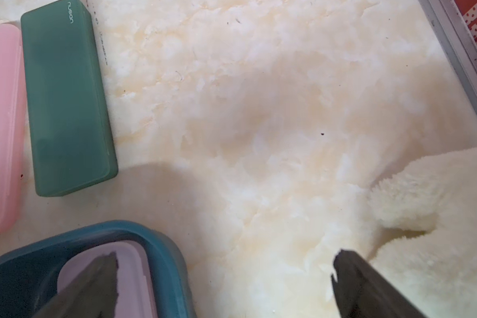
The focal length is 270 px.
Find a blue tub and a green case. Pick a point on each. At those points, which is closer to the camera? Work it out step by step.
Blue tub: at (16, 285), depth ~ 22.4 cm
Green case: at (72, 139), depth ~ 26.7 cm
Depths: 22.4 < 26.7
Closer: blue tub
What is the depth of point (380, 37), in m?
0.29
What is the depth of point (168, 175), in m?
0.27
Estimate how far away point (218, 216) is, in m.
0.25
